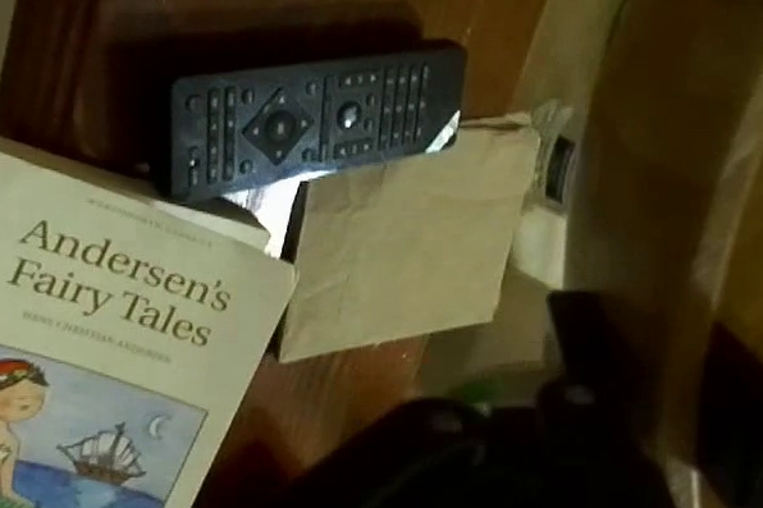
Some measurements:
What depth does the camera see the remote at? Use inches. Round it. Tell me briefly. Roughly 16 inches from the viewpoint.
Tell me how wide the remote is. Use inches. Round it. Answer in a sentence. I'd put it at 2 inches.
